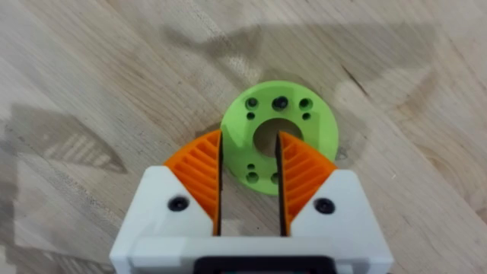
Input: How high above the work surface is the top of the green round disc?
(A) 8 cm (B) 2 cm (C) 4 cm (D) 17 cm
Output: C
